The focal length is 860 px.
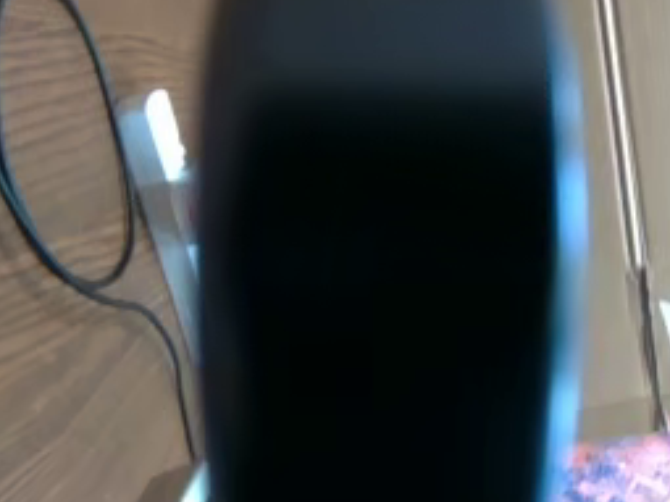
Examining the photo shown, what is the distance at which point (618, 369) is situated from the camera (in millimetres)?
1084

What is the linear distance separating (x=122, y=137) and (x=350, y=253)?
1.834 ft

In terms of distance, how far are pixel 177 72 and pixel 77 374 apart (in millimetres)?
356

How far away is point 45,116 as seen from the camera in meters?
0.476

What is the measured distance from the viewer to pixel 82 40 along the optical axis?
54.6 cm

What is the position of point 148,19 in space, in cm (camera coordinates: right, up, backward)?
(-14.8, 18.5, -69.0)

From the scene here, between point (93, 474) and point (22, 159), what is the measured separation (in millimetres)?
168

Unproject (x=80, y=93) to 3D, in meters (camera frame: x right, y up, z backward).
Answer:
(-0.154, 0.096, -0.527)

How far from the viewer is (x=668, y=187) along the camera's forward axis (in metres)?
1.022

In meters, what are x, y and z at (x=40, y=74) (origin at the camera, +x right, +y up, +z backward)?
(-0.162, 0.097, -0.478)

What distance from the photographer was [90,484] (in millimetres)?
455

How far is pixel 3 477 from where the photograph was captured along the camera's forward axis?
37.5 centimetres

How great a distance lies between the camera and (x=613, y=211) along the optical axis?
1.035 metres

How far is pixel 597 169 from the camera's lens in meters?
1.025

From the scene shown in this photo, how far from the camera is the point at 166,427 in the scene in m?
0.577
